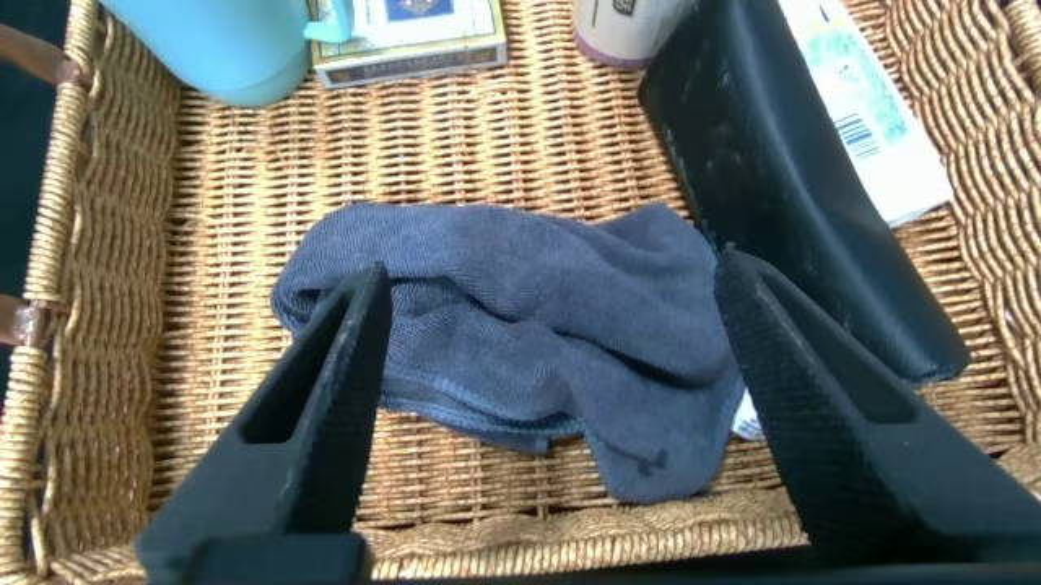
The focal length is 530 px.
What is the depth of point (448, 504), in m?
0.23
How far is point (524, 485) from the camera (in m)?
0.23
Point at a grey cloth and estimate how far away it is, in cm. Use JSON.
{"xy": [521, 332], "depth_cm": 22.5}
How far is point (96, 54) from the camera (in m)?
0.22
